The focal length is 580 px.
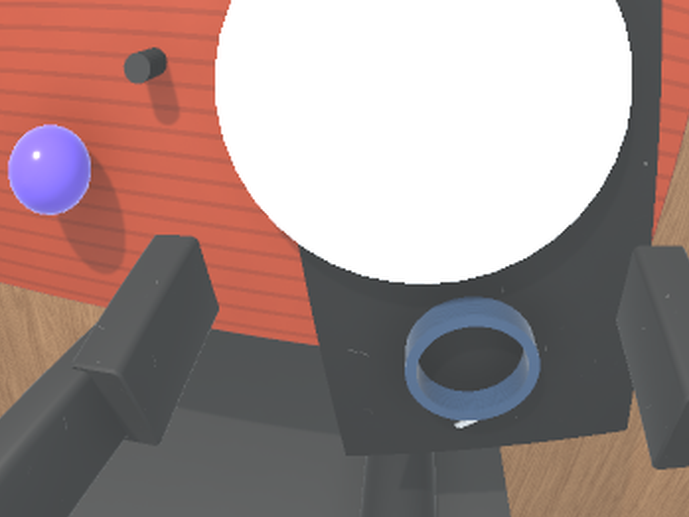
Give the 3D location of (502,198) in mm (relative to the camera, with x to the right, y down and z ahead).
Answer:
(93, -35, 331)

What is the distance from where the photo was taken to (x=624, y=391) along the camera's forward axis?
40.1 centimetres

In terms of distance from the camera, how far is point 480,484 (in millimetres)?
687

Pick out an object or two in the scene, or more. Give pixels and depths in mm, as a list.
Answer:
- ball [50, 170]: 317 mm
- plate [423, 79]: 309 mm
- cap [145, 66]: 307 mm

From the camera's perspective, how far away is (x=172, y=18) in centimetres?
31.5

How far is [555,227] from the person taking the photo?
322mm

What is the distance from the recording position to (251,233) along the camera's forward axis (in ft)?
1.228

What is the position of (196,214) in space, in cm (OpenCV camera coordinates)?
(-9.8, -2.8, 37.3)

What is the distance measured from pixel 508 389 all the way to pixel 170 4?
1.113ft

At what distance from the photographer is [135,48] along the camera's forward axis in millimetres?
326

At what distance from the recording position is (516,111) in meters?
0.310

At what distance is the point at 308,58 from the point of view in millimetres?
312
